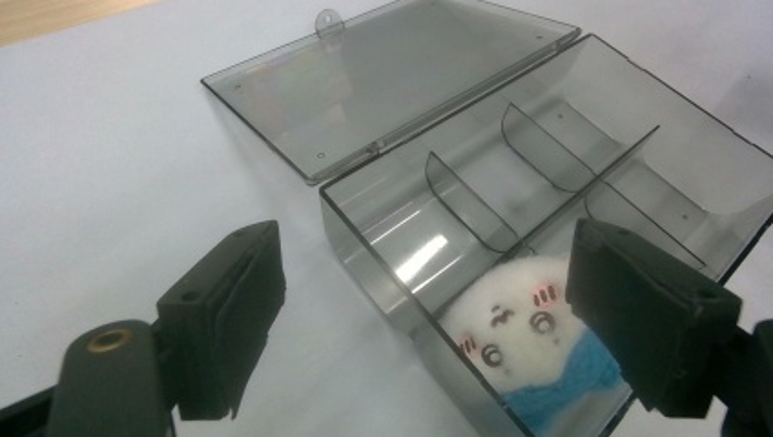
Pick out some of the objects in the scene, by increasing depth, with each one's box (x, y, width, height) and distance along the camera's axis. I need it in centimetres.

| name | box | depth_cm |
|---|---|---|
| white plush toy | [441, 257, 181, 178] | 13.5 |
| clear gray plastic box | [204, 0, 569, 435] | 20.3 |

